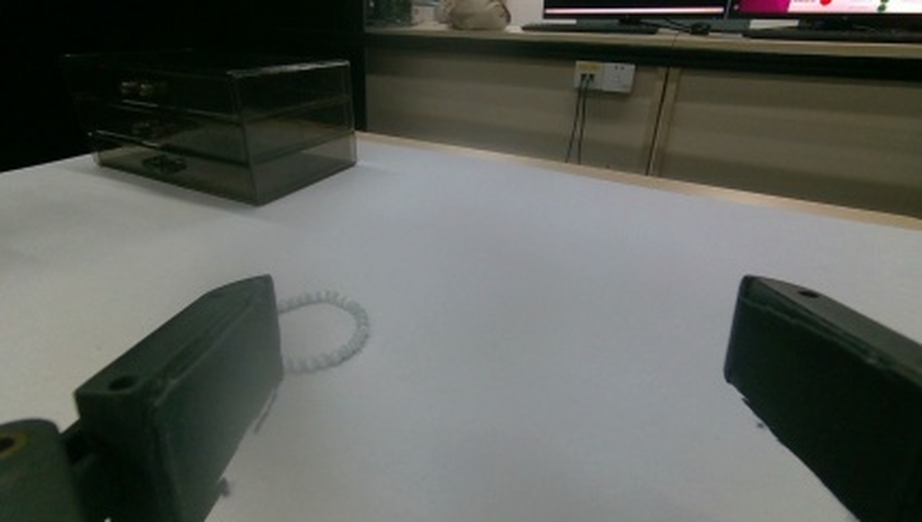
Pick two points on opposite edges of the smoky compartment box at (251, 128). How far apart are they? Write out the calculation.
True size ≈ 25.7 cm
Endpoints: (83, 122), (352, 133)
Apparent size = √((352 - 83)² + (133 - 122)²) = 269 px
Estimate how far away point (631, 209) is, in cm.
39.3
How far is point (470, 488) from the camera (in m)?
0.166
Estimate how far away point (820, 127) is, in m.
1.236
